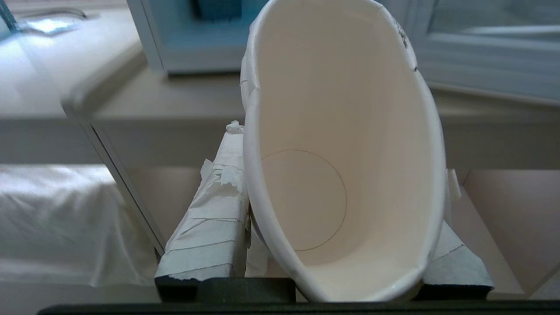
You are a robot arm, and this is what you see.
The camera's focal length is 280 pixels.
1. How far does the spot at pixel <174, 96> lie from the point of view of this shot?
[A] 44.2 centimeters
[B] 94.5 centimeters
A
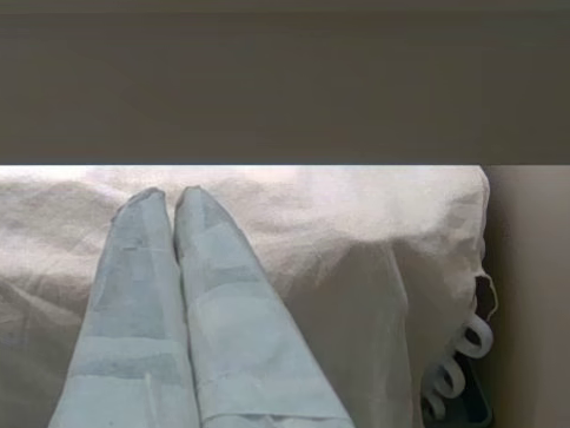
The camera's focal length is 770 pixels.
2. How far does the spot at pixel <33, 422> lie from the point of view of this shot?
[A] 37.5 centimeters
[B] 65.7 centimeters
B
